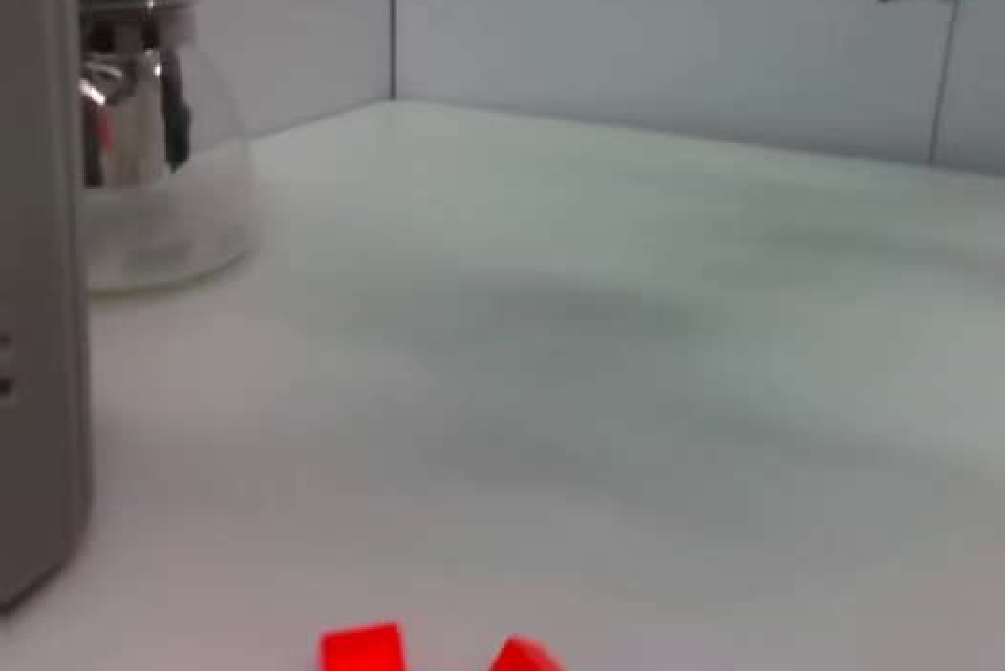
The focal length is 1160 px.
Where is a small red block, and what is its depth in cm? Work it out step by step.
Location: (363, 660)
Edge pixels: (321, 659), (404, 659)
Apparent size = 404 - 321 = 83 px
Physical size ≈ 1.6 cm
Distance = focal length * physical size / apparent size = 1160 * 1.6 / 83 = 22.4 cm
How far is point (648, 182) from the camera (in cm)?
68.9
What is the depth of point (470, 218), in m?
0.596
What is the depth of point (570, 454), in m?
0.365
